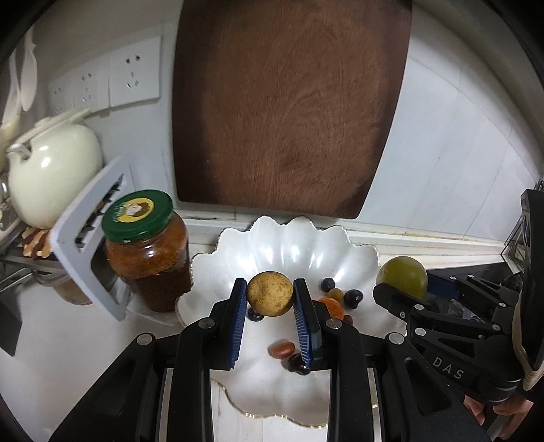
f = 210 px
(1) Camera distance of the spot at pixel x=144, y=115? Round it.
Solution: The camera is 22 centimetres from the spot at pixel x=144, y=115.
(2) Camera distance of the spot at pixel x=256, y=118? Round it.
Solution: The camera is 21 centimetres from the spot at pixel x=256, y=118.
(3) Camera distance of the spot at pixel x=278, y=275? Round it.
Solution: The camera is 11 centimetres from the spot at pixel x=278, y=275.
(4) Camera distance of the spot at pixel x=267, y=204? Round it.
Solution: The camera is 28 centimetres from the spot at pixel x=267, y=204.
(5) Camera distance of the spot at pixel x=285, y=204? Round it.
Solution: The camera is 29 centimetres from the spot at pixel x=285, y=204.
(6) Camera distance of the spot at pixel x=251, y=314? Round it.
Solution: The camera is 25 centimetres from the spot at pixel x=251, y=314.
